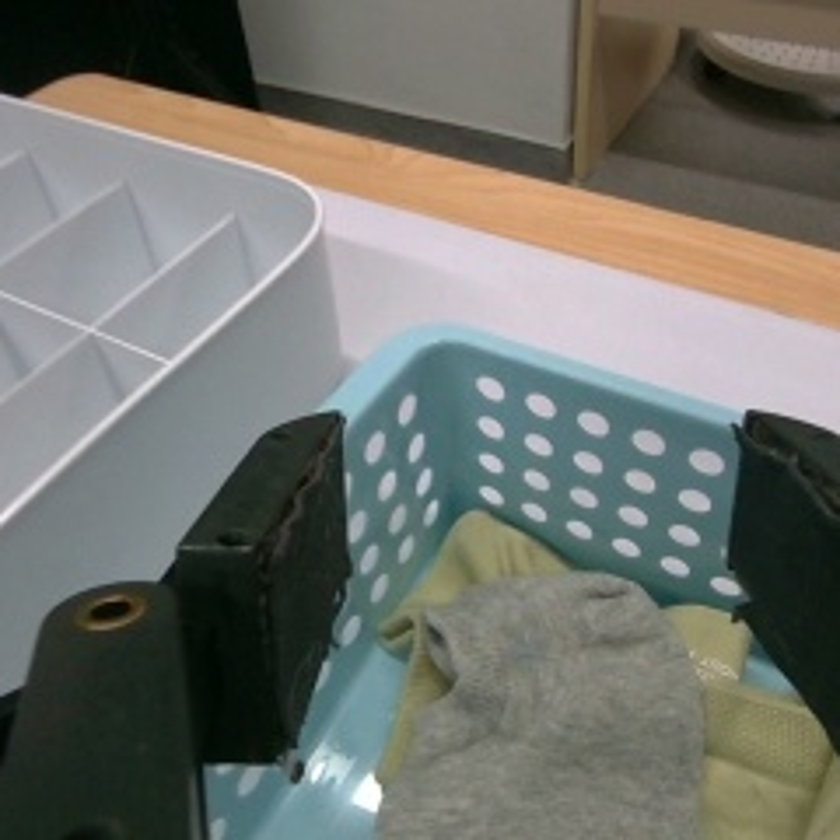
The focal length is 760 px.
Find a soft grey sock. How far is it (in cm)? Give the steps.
Position in the image: (554, 750)
Edge pixels: (428, 707), (701, 707)
Size in pixels = 701 - 428 = 273 px
Real size: about 6.9 cm
Distance = focal length * real size / size in pixels = 760 * 6.9 / 273 = 19.2 cm
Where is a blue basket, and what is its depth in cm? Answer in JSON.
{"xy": [495, 428], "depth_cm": 21.9}
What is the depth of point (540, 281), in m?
0.35
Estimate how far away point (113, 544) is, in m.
0.21
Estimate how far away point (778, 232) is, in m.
1.37
